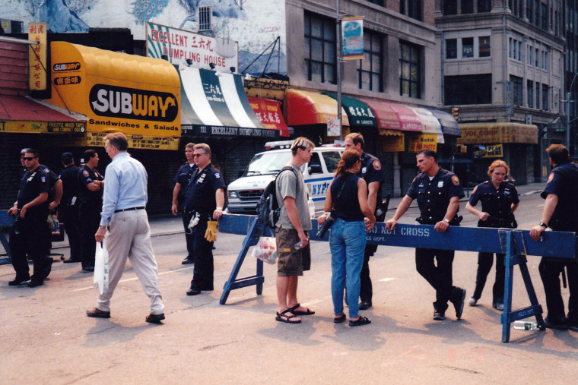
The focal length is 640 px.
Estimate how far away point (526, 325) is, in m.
6.355
